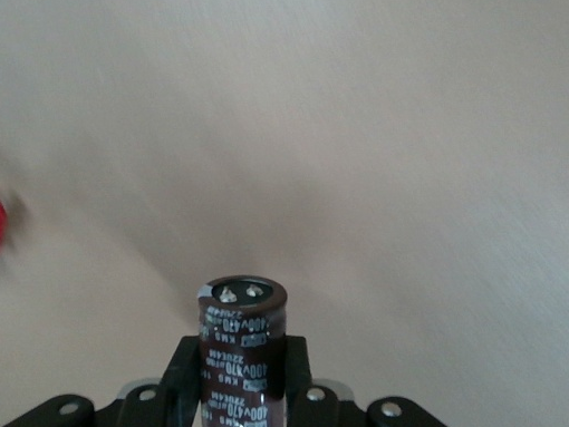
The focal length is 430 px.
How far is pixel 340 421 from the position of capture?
112 mm

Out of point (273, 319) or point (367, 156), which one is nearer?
point (273, 319)

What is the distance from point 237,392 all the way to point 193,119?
112mm

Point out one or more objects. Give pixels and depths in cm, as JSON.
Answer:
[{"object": "dark brown electrolytic capacitor", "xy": [241, 365], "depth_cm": 13.6}]

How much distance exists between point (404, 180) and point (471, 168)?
0.087 ft

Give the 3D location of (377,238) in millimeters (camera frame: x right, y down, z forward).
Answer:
(40, 11, 188)

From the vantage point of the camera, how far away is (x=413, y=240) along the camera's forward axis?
186 mm

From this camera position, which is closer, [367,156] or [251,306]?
[251,306]

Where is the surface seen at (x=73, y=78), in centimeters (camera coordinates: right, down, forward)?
(-9.4, -6.0, 18.8)

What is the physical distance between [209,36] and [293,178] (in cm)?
6.9

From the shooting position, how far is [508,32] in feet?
0.535

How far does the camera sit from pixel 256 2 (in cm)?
17.1

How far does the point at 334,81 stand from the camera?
0.573 feet

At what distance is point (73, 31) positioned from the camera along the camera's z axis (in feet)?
0.600

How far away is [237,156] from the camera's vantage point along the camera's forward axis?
0.187m

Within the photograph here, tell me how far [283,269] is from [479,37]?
0.122 metres

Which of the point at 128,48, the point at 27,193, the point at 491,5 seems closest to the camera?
the point at 491,5

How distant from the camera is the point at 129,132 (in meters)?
0.190
